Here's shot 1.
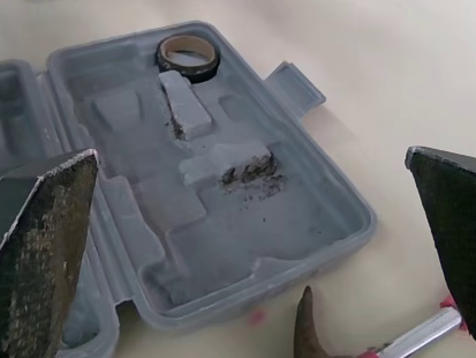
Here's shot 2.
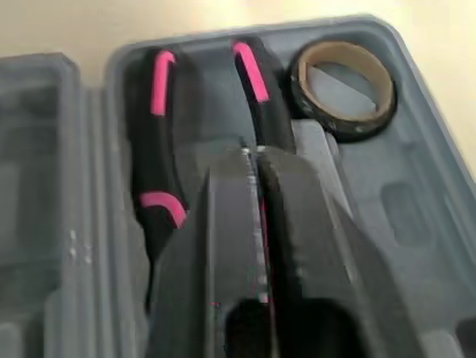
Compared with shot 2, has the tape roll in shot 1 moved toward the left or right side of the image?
Left.
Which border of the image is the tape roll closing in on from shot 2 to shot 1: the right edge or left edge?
Left edge.
